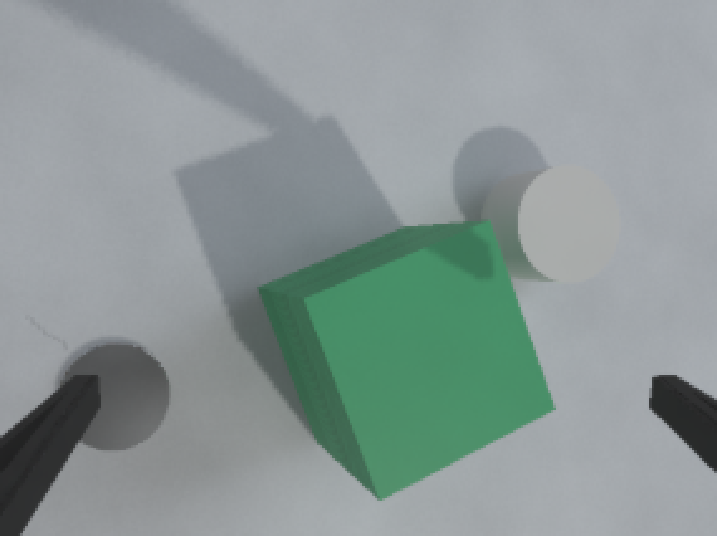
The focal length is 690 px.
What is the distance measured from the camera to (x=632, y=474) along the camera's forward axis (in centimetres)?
19.5

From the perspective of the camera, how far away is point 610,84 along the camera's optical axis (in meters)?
0.190

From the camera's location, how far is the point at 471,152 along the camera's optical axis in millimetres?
176

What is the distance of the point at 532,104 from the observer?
0.596 feet

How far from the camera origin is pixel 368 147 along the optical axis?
16.6 centimetres

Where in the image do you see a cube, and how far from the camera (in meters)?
(408, 351), 0.128 meters

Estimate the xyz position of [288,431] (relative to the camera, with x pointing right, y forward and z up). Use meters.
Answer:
(-0.017, 0.161, -0.038)

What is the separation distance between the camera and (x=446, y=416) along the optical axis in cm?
13.1

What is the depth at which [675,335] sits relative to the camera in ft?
0.653

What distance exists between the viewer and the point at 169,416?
152 mm

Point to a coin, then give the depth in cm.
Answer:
(124, 396), 14.6 cm
